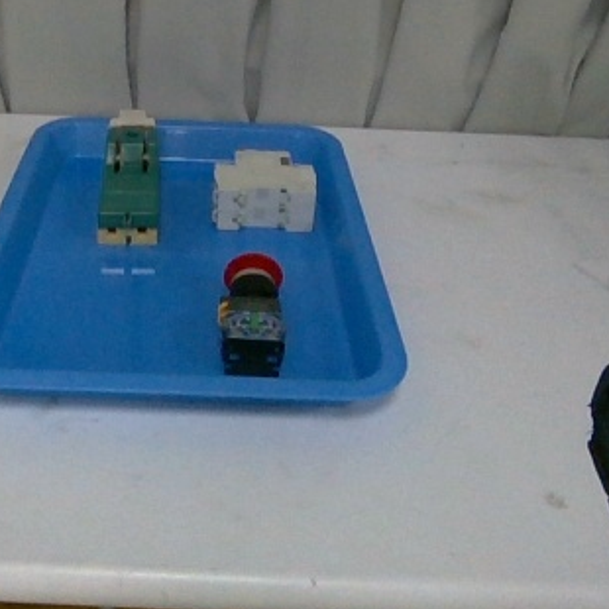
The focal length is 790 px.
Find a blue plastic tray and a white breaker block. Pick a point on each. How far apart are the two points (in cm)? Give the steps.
Blue plastic tray: pixel (59, 313), depth ≈ 51.7 cm
White breaker block: pixel (264, 189), depth ≈ 59.0 cm
Difference in the image plane ≈ 16.3 cm
Depth difference = 59.0 - 51.7 = 7.3 cm
Straight-line distance = √(difference in the image plane² + depth difference²) = √(16.3² + 7.3²) = 17.9 cm
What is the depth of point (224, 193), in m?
0.59
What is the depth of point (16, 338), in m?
0.49
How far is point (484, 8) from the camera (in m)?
0.69
